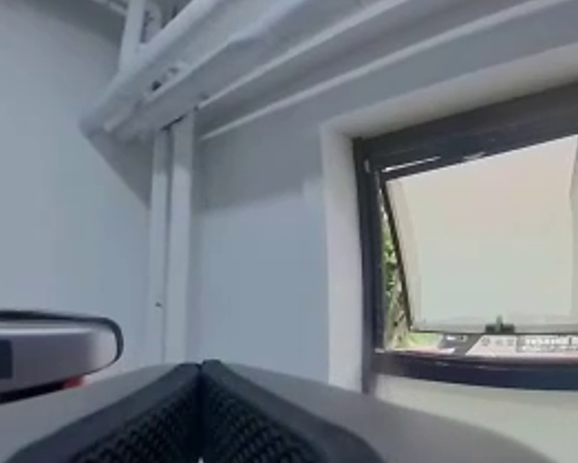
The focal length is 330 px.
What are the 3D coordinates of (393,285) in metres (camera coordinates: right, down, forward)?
(0.480, 0.246, 1.561)

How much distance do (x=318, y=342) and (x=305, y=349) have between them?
0.069 meters

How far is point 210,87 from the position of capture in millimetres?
1235

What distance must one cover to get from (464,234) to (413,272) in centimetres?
28.6

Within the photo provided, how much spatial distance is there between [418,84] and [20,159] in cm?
176.5

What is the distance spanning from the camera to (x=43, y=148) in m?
1.368

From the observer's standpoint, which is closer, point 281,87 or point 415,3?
point 415,3

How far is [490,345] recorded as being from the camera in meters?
1.396

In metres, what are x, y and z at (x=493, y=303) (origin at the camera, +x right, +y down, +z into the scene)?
(0.875, 0.307, 1.394)

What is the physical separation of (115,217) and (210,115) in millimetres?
783

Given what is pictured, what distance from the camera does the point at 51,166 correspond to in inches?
55.32

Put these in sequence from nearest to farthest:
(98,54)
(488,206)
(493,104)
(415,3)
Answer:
(415,3) < (493,104) < (488,206) < (98,54)

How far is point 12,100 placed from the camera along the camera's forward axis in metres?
1.225

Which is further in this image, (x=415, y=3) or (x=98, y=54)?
(x=98, y=54)

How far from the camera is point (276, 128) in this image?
1.420 metres

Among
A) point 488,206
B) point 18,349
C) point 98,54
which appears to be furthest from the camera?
point 98,54

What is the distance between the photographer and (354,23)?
1.041 meters

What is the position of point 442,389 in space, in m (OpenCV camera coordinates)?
(0.616, 0.609, 1.268)

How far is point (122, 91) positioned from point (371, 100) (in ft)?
3.325

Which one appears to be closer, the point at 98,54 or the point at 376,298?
the point at 376,298

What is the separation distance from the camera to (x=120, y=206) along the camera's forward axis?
1.717m

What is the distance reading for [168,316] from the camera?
4.741 feet

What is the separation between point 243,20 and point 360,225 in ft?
3.044
